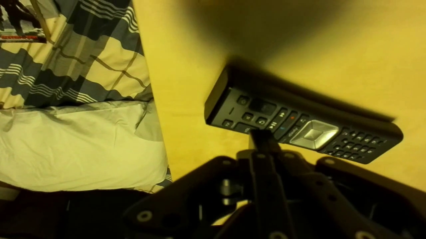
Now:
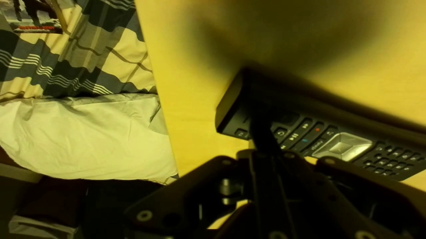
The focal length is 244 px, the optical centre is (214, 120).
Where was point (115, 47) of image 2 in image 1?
[99, 56]
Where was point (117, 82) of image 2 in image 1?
[101, 90]
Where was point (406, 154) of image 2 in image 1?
[367, 138]
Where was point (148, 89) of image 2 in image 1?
[133, 96]
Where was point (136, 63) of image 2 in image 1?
[121, 71]
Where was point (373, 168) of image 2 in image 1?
[342, 152]
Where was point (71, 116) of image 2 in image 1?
[54, 125]
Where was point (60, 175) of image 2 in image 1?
[41, 188]
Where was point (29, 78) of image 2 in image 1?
[9, 88]
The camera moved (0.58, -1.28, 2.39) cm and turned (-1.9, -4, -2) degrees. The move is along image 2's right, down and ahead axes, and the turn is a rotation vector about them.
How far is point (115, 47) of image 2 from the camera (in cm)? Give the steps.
Match in image 1: (99, 56)
Lens distortion: small
With the camera's turn undone = (99, 56) rotated by (1.9, 4, 2) degrees = (121, 46)
Parallax in x = 121 - 115 = 6 px, too small to triangulate
Depth ≈ 62.3 cm
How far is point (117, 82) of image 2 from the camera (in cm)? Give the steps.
Match in image 1: (101, 90)
Lens distortion: small
With the camera's turn undone = (101, 90) rotated by (1.9, 4, 2) degrees = (122, 79)
Parallax in x = 122 - 117 = 5 px, too small to triangulate
Depth ≈ 71.2 cm
